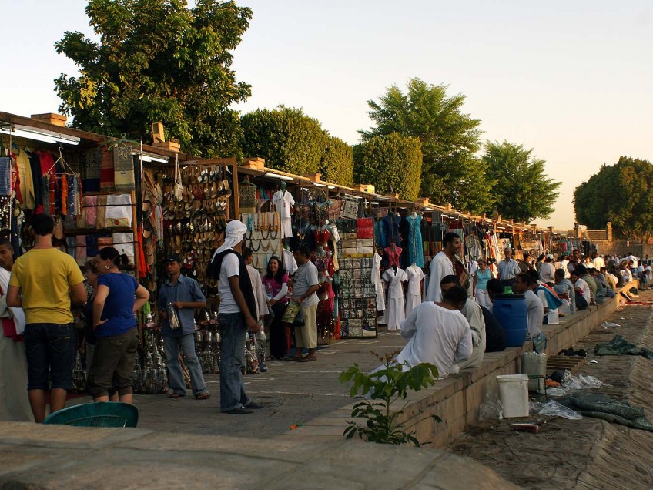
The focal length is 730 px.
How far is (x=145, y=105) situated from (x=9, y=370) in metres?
15.1

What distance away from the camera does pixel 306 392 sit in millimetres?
7840

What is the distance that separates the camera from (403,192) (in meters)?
34.5

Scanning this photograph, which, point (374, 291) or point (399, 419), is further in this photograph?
point (374, 291)

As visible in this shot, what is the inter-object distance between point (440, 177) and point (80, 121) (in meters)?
25.6

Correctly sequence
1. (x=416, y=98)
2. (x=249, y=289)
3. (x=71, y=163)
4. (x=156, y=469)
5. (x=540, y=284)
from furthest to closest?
(x=416, y=98), (x=540, y=284), (x=71, y=163), (x=249, y=289), (x=156, y=469)

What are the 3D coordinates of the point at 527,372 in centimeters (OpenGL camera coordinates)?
(262, -167, -959)

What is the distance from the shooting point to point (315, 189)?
38.7ft

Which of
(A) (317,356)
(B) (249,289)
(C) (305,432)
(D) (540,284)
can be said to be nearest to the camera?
(C) (305,432)

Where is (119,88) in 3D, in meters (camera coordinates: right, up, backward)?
(-5.79, 4.39, -20.52)

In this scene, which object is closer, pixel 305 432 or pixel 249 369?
pixel 305 432

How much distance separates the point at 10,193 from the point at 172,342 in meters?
2.31

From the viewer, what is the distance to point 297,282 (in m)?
10.3

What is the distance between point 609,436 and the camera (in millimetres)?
7531

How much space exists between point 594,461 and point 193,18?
18.2m

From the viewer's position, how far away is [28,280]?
537 centimetres

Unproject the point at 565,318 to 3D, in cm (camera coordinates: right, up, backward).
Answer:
(497, -153, -1523)

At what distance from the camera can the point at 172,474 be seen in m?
2.95

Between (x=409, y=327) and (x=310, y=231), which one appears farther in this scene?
(x=310, y=231)

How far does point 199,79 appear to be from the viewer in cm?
2138

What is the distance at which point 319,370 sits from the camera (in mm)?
9352

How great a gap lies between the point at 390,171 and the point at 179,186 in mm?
26069

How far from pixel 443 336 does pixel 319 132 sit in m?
22.5
